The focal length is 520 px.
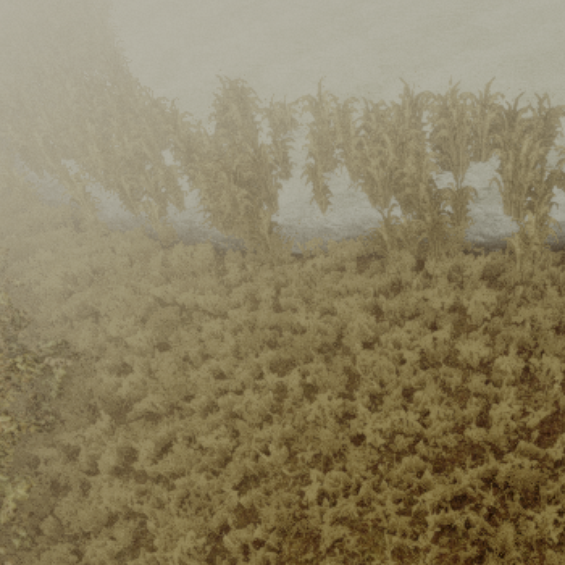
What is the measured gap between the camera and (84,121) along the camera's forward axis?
16.3 m

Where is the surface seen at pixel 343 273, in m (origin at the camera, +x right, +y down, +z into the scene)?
(1.28, -0.12, 10.70)

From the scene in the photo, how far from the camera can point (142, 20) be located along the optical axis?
29138mm

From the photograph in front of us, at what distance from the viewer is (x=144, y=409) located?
9.40 metres

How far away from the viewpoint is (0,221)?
49.8 feet

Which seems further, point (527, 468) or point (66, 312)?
point (66, 312)

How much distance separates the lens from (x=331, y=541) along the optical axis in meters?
6.81

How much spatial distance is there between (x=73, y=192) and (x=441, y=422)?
11041mm

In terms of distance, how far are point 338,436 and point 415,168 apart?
583cm

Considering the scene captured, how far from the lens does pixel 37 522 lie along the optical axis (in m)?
8.21

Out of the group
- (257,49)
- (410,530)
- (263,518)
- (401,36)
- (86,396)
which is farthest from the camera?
(257,49)

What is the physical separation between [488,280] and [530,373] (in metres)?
2.16

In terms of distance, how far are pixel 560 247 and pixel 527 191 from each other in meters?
1.33

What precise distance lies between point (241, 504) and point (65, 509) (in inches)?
111

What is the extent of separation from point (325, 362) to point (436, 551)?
389 cm

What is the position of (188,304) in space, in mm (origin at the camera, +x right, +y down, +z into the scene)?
(-1926, 548, 11333)

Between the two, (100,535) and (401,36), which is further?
(401,36)

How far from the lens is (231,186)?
11721 mm

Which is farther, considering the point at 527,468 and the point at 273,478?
the point at 273,478

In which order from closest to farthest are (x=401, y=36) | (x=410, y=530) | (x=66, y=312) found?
(x=410, y=530), (x=66, y=312), (x=401, y=36)

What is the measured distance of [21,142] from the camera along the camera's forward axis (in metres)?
17.2

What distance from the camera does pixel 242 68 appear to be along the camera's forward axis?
2187cm

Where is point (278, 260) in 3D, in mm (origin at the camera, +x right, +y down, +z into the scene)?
(-25, -390, 11574)
